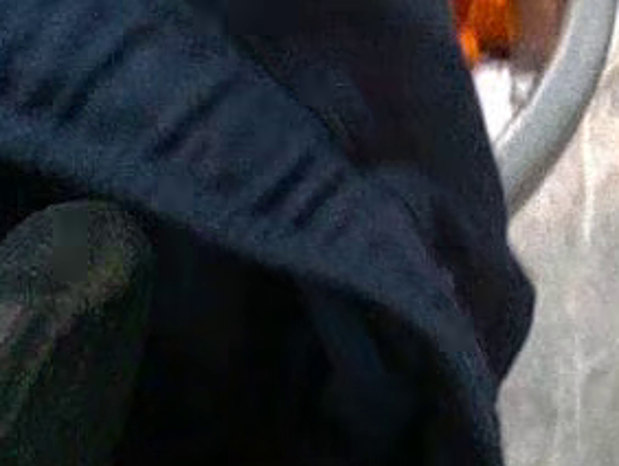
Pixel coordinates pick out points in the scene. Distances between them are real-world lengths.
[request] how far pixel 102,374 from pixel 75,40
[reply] 0.042 m
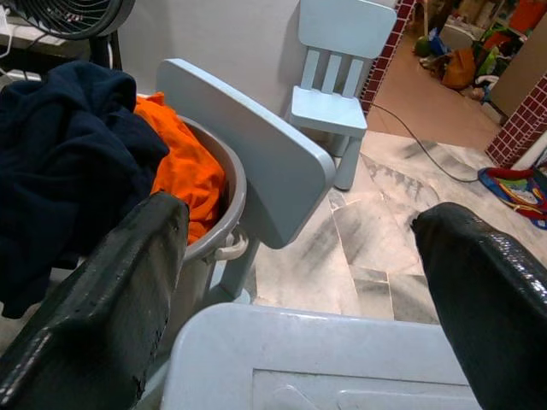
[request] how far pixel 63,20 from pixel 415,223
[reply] 0.841 m
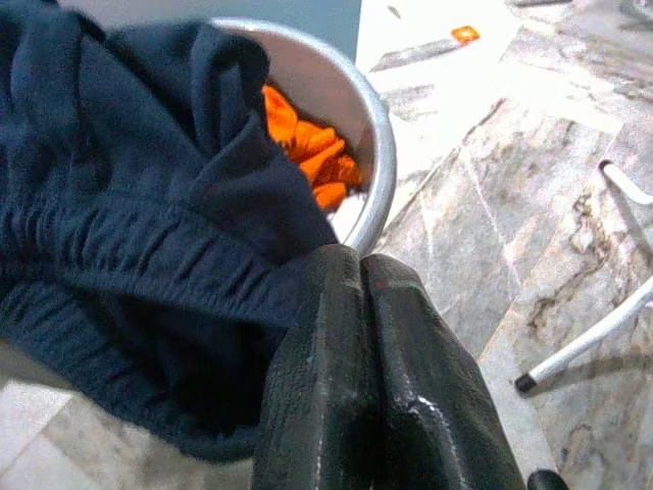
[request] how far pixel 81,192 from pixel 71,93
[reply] 0.029 m
